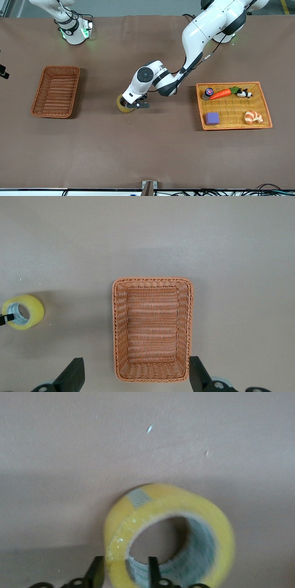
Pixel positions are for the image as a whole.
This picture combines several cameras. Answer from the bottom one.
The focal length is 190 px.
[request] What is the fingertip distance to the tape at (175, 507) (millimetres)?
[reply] 73 mm.
